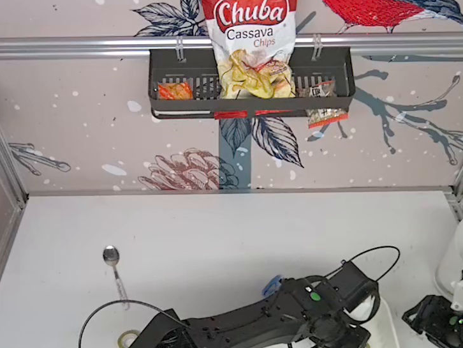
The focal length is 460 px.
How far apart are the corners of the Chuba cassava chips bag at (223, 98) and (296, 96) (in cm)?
14.1
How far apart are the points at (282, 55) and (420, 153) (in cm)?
54.3
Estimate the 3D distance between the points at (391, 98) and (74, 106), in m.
0.75
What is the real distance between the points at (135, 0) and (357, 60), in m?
0.49
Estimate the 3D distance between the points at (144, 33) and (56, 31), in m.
0.17
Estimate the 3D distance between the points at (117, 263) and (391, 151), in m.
0.75
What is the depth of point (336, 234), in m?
1.15
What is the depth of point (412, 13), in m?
0.94
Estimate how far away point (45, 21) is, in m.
0.92
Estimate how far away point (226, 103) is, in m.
0.90
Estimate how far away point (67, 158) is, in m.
1.20
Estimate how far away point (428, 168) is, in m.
1.23
